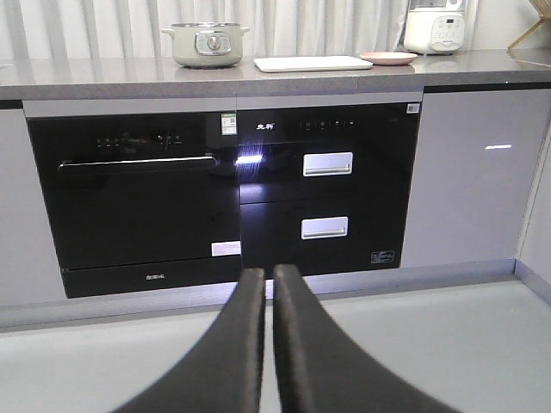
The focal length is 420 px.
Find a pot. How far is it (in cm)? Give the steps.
Pixel: (201, 45)
Edge pixels: (172, 44), (241, 44)
Span in pixels = 241 − 172 = 69 px
Real span ≈ 23.1 cm
Depth = focal length × real span / span in pixels = 420 × 23.1 / 69 = 140.6 cm
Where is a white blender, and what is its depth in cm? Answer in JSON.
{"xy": [435, 23], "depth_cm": 166.4}
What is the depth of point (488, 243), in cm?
161.7
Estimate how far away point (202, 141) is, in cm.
129.0
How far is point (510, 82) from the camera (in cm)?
134.9
